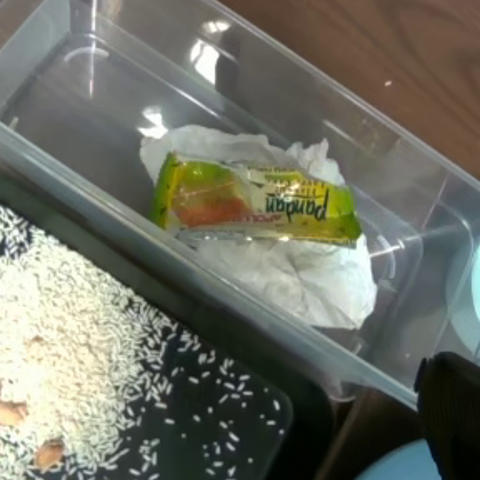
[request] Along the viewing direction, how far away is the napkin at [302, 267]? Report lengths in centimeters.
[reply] Approx. 35.5cm.
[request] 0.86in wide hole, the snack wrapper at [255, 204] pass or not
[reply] No.
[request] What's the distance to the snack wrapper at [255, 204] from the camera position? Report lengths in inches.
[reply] Approx. 13.7in.
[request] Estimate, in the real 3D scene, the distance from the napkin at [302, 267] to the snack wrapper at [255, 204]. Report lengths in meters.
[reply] Approx. 0.053m.
